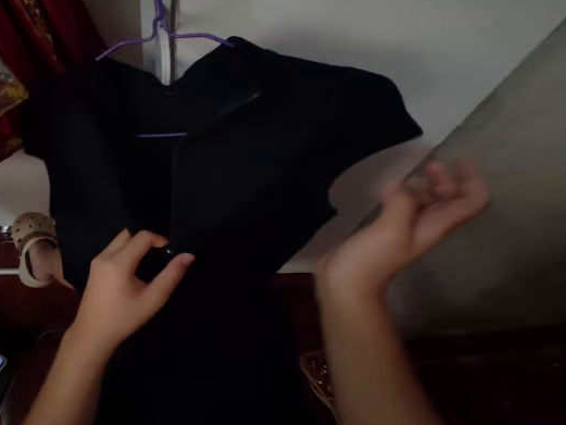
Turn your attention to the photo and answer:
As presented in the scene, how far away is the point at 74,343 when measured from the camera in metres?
0.26

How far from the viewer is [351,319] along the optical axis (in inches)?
12.62

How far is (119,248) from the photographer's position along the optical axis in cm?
28.5

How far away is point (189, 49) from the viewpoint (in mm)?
423

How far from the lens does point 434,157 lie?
0.75m

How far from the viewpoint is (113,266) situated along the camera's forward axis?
270 millimetres

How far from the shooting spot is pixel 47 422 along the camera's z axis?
248 mm

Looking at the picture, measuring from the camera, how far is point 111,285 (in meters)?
0.27
